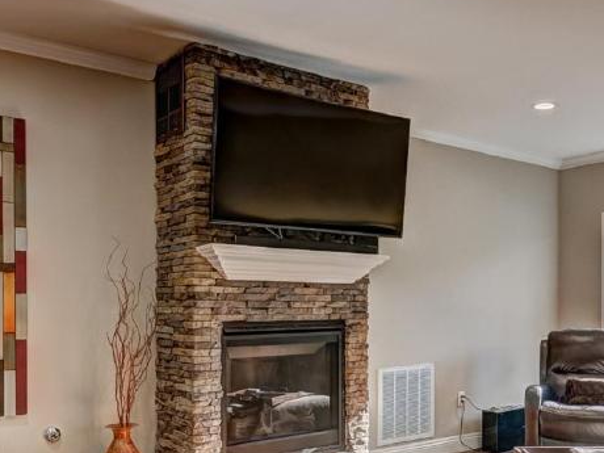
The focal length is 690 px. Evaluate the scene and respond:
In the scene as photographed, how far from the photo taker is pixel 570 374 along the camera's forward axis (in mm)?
4721

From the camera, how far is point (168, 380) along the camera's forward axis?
12.3 ft

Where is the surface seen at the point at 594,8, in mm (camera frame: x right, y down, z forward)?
(1279, -946, 2976)

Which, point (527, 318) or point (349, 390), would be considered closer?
point (349, 390)

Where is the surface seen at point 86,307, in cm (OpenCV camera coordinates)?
(-111, 44, 375)

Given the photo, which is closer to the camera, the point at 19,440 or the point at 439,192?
the point at 19,440

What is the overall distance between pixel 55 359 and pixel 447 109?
2835mm

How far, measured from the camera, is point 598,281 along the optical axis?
563 centimetres

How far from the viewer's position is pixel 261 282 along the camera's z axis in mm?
3796

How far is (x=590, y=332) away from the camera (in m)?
4.81

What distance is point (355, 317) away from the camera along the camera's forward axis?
413 cm

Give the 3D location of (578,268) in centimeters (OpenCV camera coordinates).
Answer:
(245, 37, 582)

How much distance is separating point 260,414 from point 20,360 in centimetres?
123

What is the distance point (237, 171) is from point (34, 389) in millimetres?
1488

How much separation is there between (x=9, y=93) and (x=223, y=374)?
1736mm

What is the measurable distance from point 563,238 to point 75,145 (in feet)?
13.6

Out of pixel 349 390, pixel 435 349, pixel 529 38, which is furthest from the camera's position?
pixel 435 349

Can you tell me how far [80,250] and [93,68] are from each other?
3.13 ft

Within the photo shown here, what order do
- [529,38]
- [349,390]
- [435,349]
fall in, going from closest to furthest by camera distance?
[529,38]
[349,390]
[435,349]

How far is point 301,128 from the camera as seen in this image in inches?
146

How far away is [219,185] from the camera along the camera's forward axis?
354 centimetres

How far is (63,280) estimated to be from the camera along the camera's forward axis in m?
3.71

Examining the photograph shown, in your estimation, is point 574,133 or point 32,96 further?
point 574,133
